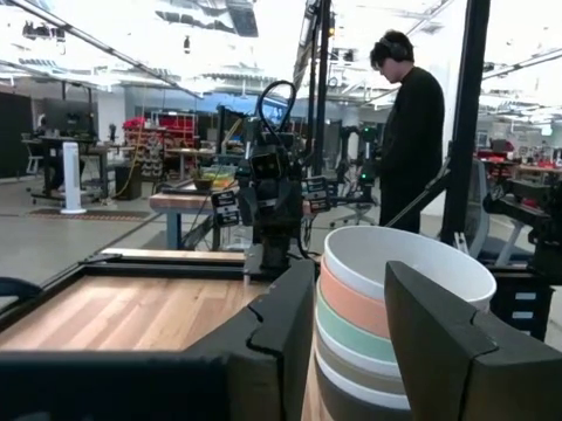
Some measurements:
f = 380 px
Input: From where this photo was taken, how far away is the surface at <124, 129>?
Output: Its depth is about 568.2 centimeters.
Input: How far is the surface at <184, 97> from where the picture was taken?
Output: The depth is 570.0 centimeters.
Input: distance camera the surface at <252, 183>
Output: It's 62.4 centimeters away.
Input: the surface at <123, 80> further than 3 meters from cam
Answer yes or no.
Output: yes
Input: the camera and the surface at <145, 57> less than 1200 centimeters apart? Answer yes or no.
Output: yes
